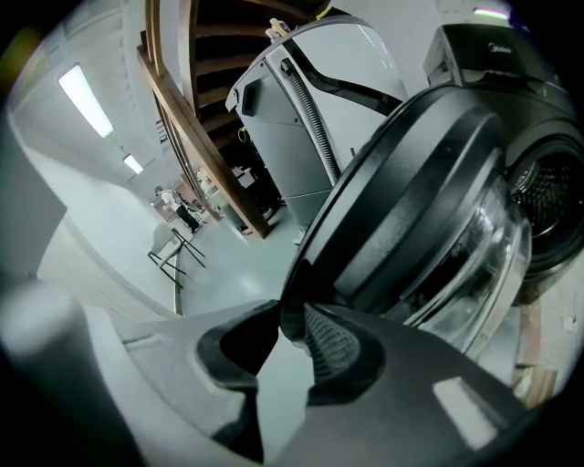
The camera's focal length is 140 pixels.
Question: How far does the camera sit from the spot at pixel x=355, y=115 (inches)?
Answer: 12.7 inches

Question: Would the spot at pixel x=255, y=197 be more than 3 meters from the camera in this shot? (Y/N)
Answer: N

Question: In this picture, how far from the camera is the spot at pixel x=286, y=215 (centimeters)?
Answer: 155.7 centimeters

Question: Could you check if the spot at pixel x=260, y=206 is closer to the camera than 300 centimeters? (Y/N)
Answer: Y

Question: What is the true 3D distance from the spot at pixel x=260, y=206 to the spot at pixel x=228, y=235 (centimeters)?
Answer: 77.3 centimeters

